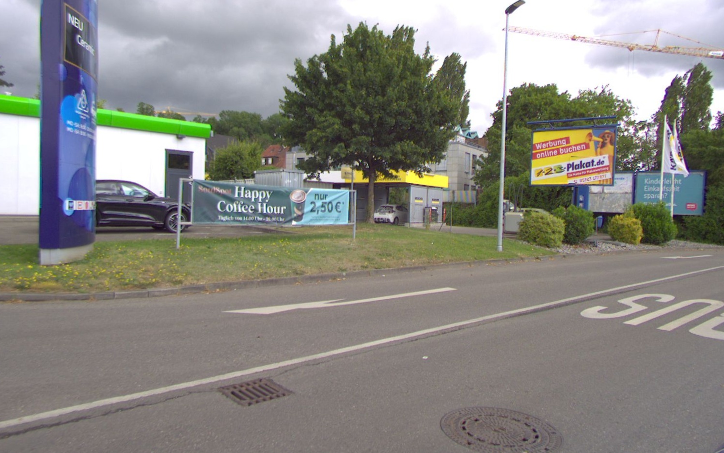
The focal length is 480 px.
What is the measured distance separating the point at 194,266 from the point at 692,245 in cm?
2693

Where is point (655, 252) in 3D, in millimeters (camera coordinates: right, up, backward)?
(12621, -1078, -21395)

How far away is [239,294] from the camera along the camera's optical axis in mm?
8141

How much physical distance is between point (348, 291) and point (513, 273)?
5336mm

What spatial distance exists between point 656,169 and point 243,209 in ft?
102

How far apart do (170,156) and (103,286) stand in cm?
1805

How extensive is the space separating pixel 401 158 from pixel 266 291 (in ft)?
47.4

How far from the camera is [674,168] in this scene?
28.2 metres

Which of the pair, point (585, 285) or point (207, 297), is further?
point (585, 285)

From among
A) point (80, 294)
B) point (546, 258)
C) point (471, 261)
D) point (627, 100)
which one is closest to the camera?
point (80, 294)

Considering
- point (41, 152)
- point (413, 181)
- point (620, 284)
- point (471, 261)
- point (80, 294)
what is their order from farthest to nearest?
1. point (413, 181)
2. point (471, 261)
3. point (620, 284)
4. point (41, 152)
5. point (80, 294)

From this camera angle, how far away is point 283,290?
875cm

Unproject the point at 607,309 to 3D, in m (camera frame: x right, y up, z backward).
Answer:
(4.15, -1.34, -8.39)

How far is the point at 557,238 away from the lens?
19.5 meters

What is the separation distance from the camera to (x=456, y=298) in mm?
8767

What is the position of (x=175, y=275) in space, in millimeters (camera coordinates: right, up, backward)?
(-3367, -857, -8542)

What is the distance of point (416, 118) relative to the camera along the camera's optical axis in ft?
60.0

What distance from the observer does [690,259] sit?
62.7ft

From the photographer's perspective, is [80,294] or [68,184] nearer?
[80,294]

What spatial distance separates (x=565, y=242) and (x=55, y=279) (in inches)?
731

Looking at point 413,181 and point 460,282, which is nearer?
point 460,282

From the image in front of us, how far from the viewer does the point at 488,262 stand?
14.5m

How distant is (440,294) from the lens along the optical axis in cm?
911
